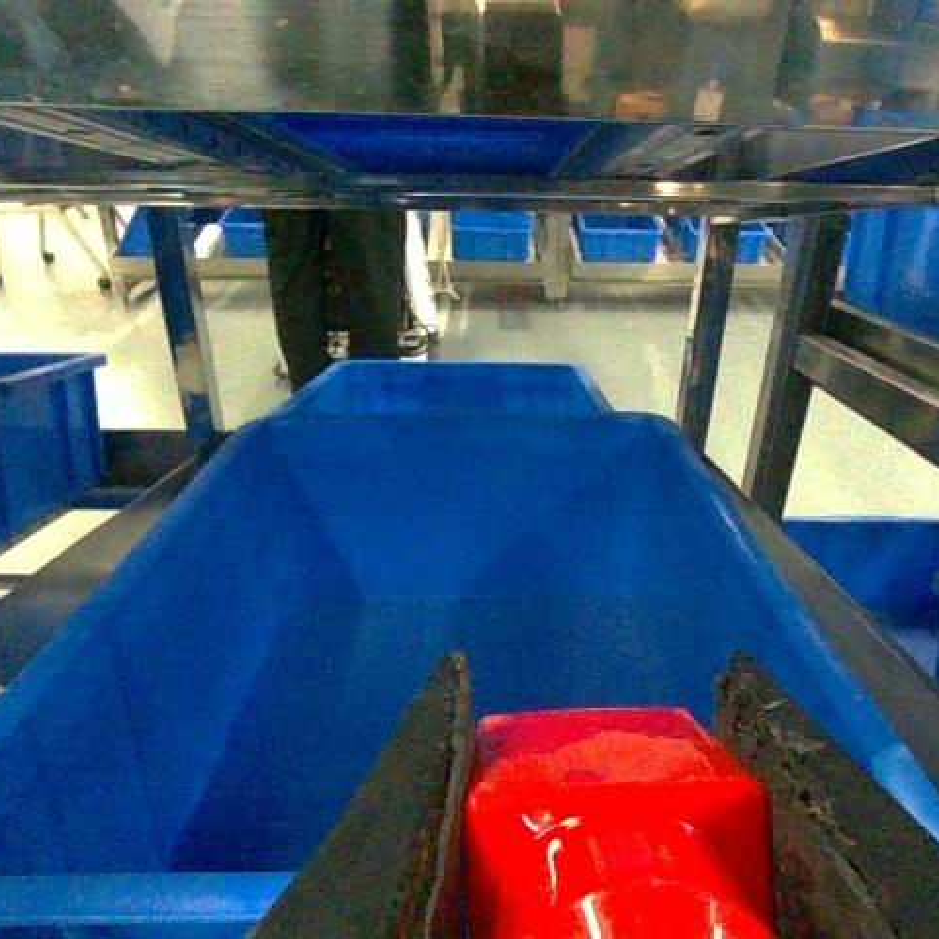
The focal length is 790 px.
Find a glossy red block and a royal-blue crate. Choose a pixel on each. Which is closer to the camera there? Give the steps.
Glossy red block: at (615, 824), depth ≈ 7.5 cm
Royal-blue crate: at (372, 589), depth ≈ 66.3 cm
Depths: 7.5 < 66.3
Closer to the camera: glossy red block
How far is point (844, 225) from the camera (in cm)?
90.6
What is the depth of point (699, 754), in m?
0.083
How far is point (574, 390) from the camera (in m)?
0.982
